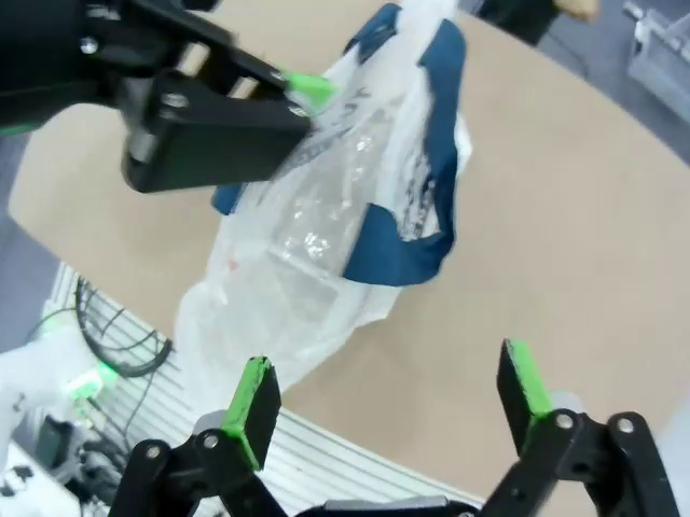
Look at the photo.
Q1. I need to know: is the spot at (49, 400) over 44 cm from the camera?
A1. Yes.

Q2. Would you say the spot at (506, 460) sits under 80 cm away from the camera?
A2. Yes.

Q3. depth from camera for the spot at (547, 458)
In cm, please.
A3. 7.1 cm.

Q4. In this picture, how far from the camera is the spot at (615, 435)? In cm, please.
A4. 7.3 cm.

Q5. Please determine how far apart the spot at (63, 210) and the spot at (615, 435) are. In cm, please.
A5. 67.0 cm.

